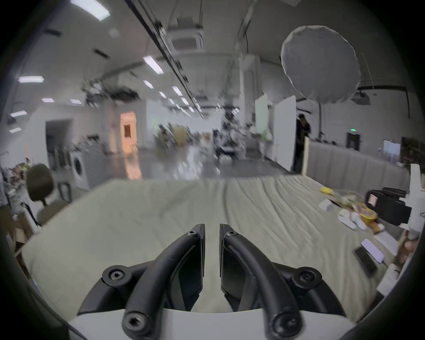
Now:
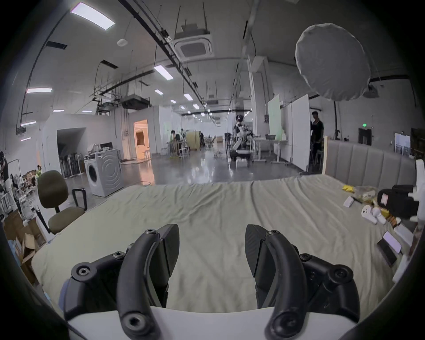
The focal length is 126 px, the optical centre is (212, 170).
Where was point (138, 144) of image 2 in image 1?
[125, 137]
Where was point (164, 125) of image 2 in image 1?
[151, 118]
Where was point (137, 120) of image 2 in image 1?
[125, 113]
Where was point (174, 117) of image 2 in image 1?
[162, 111]
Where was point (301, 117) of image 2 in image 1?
[286, 118]
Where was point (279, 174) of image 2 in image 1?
[262, 172]
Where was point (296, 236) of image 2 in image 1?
[261, 237]
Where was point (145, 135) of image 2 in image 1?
[132, 129]
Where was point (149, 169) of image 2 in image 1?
[136, 163]
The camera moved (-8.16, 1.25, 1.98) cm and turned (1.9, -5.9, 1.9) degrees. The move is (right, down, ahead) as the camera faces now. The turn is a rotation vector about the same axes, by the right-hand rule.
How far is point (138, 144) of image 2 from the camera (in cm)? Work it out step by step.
Match in image 1: (125, 137)
Lens distortion: too large to triangulate
Depth by eye ≈ 668.1 cm
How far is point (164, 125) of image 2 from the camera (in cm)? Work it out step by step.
Match in image 1: (151, 118)
Lens distortion: too large to triangulate
Depth by eye ≈ 664.2 cm
